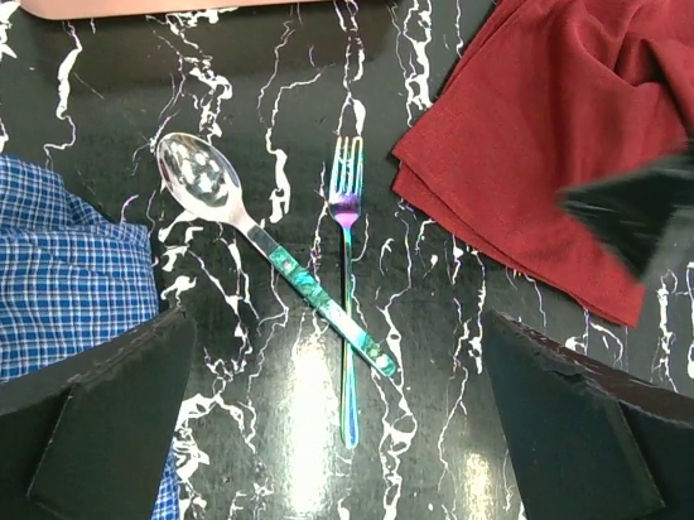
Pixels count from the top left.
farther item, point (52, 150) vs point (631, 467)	point (52, 150)
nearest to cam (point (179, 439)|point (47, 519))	point (47, 519)
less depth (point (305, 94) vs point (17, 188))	point (17, 188)
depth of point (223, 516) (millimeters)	306
